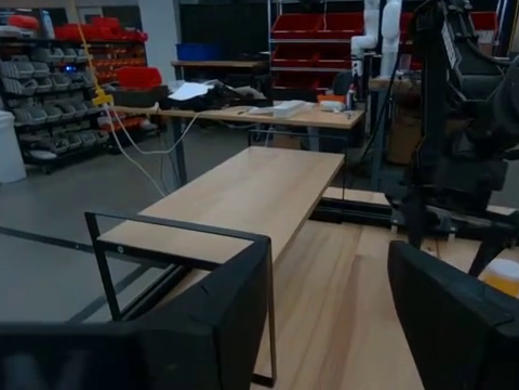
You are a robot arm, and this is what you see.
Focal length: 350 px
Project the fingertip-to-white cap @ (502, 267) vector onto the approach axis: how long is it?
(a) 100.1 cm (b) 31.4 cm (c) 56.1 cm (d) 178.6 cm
b
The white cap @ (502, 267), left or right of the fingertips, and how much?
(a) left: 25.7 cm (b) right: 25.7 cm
b
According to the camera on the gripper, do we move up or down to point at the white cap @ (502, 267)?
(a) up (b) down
b
